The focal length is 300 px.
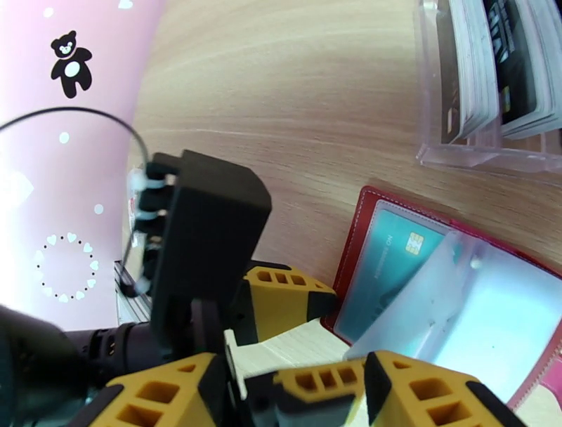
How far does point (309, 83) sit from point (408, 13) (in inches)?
3.67

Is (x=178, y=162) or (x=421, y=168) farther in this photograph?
(x=421, y=168)

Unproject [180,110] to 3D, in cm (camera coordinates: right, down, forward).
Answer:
(-13.7, -13.8, 33.3)

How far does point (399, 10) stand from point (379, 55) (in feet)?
0.133

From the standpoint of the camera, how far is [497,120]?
81 mm

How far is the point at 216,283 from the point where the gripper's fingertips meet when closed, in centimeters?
4.0

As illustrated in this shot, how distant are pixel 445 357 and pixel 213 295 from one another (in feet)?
0.434

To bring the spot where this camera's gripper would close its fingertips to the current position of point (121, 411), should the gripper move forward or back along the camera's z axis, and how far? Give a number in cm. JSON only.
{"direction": "back", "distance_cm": 4.0}

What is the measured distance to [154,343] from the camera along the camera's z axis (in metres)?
0.127

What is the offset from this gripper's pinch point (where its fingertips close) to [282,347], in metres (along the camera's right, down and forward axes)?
(-0.009, 0.058, 0.143)

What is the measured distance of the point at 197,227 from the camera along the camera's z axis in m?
0.088

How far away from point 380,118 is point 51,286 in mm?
688

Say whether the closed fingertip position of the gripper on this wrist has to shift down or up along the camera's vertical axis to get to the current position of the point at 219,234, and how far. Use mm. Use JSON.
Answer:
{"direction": "up", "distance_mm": 45}

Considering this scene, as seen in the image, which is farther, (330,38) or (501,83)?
(330,38)

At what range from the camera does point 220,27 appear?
0.278m

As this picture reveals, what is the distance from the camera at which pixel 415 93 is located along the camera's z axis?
15.1cm

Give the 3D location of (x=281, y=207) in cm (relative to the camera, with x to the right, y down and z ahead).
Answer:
(-0.7, -1.0, 22.6)

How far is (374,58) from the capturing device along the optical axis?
16.6 cm

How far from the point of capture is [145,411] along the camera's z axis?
0.055m

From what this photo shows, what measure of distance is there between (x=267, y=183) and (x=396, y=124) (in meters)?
0.114

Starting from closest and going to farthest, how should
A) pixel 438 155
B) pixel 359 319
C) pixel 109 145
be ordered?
pixel 438 155
pixel 359 319
pixel 109 145

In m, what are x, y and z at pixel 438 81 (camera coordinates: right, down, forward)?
(0.086, -0.080, 0.140)

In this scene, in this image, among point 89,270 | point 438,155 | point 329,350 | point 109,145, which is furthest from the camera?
point 89,270

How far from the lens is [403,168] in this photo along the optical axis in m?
0.161

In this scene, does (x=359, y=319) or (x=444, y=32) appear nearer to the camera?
(x=444, y=32)

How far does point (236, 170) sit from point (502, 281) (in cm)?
14.4

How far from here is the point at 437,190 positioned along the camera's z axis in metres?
0.149
